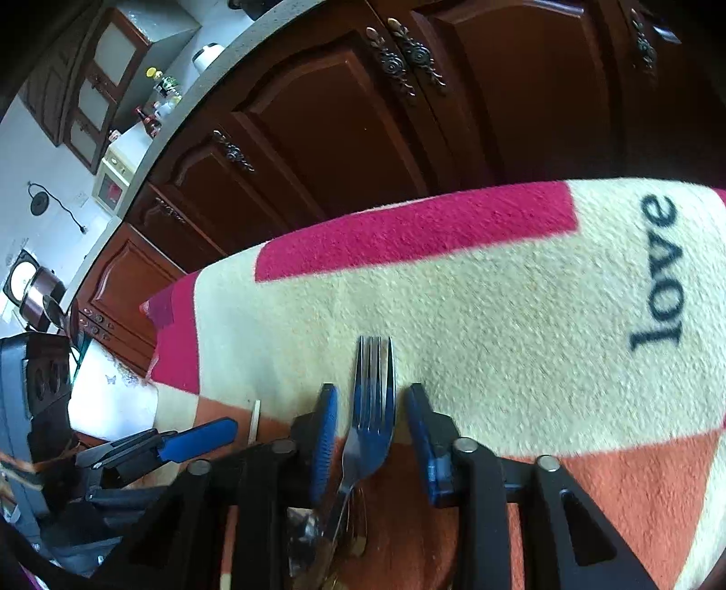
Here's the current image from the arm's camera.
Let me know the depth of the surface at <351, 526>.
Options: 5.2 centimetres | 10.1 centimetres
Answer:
10.1 centimetres
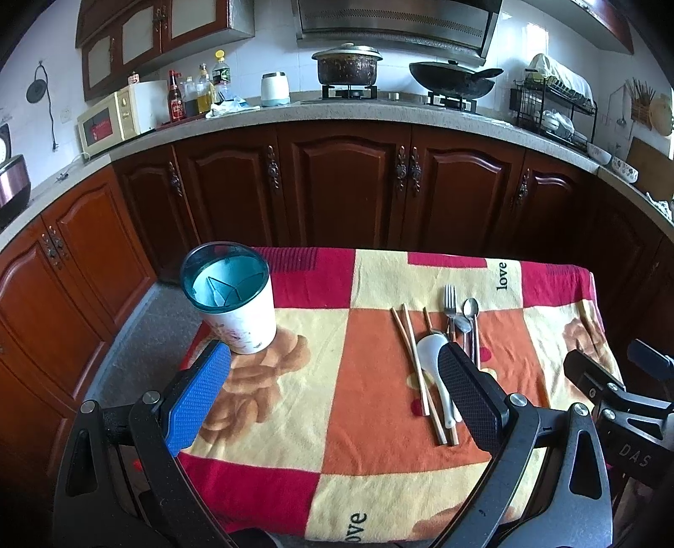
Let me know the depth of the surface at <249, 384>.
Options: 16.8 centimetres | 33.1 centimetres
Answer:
33.1 centimetres
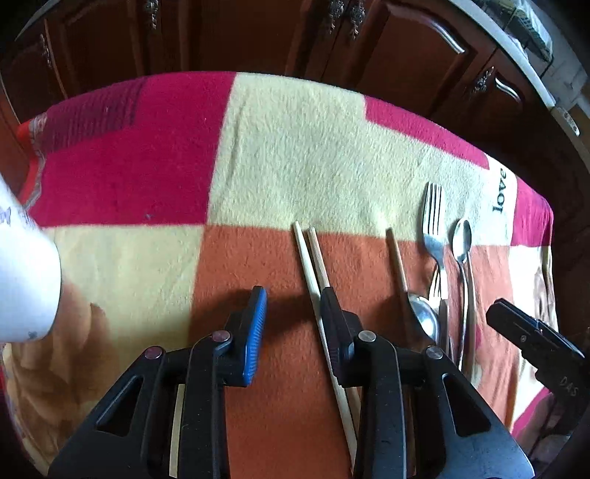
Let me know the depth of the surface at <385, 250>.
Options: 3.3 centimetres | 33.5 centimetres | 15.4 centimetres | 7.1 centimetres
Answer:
15.4 centimetres
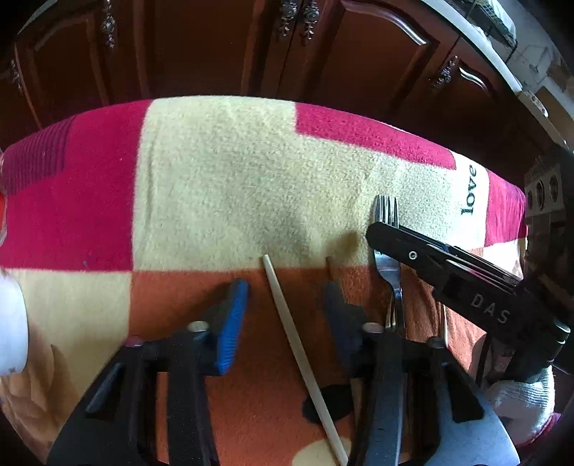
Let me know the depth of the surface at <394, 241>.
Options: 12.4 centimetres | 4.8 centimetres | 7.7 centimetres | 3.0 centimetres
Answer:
12.4 centimetres
